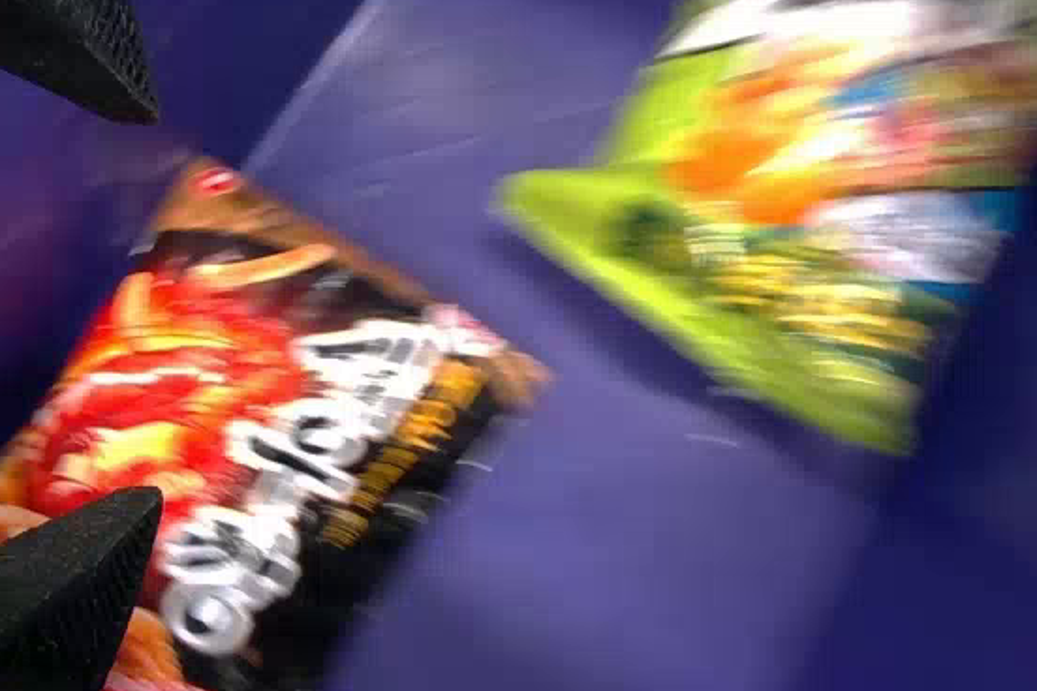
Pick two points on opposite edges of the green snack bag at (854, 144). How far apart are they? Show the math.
Actual span ≈ 16.3 cm
Endpoints: (679, 20), (998, 247)
Span in the image = √((998 - 679)² + (247 - 20)²) = 392 px
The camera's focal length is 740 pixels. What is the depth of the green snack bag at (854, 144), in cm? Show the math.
Distance = focal length × actual span / span in the image = 740 × 16.3 / 392 = 30.8 cm
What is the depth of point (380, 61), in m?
0.354
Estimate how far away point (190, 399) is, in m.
0.265
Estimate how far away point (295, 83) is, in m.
0.343
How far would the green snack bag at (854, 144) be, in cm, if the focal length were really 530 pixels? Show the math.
Distance = focal length × actual span / span in the image = 530 × 16.3 / 392 = 22.0 cm
